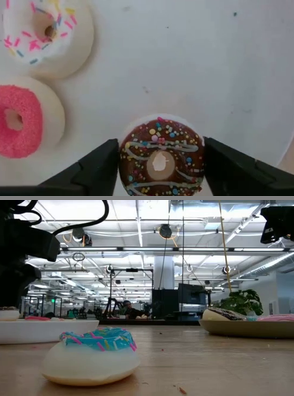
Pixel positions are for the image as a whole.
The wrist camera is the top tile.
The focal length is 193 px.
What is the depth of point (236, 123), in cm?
10.9
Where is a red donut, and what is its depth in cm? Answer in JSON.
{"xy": [10, 120], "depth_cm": 11.4}
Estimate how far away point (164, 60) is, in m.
0.108
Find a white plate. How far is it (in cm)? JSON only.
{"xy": [233, 71], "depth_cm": 10.6}
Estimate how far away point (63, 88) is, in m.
0.114
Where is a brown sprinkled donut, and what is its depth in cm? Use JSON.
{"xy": [160, 165], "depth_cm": 9.3}
